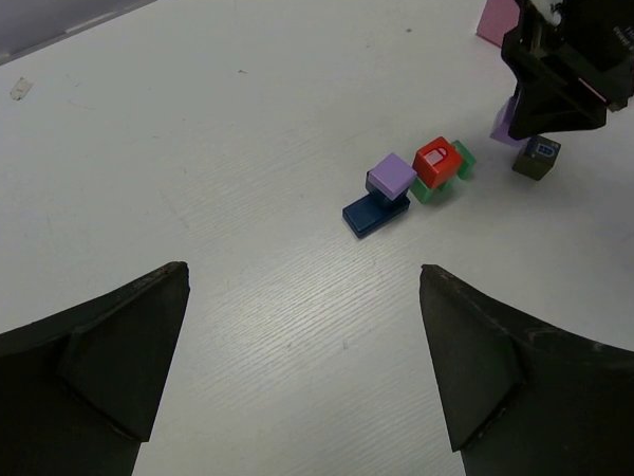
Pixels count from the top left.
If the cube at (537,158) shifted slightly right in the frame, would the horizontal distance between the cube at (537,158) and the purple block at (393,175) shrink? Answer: no
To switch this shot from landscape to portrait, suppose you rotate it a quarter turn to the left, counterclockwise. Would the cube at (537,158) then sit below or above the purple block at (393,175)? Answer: above
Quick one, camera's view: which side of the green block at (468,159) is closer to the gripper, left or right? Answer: left
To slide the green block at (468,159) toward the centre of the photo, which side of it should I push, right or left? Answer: right
